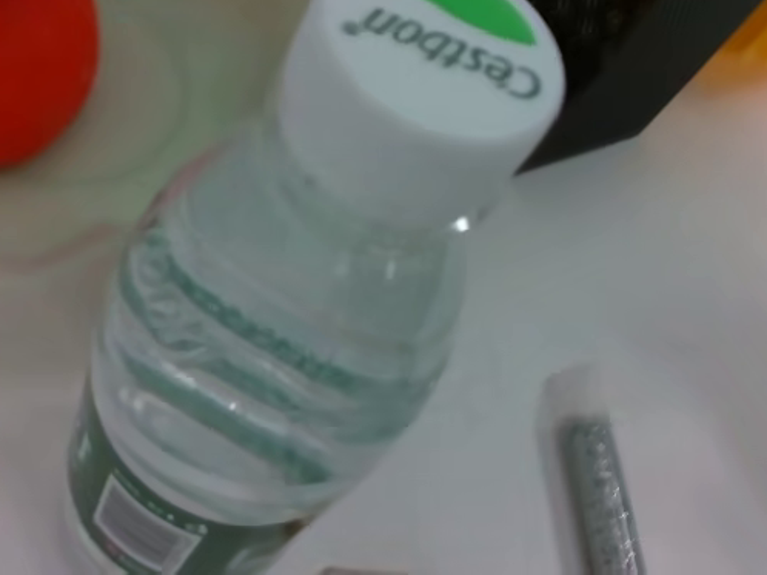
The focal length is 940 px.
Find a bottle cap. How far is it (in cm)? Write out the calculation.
Position in the image: (424, 82)
Edge pixels: (307, 14), (526, 160)
Apparent span = sqrt((526 - 307)^2 + (160 - 14)^2) = 263 px
True span: about 3.0 cm
Distance = focal length * true span / apparent span = 940 * 3.0 / 263 = 10.7 cm
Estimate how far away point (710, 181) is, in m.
0.376
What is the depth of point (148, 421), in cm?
15.4
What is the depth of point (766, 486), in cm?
30.1
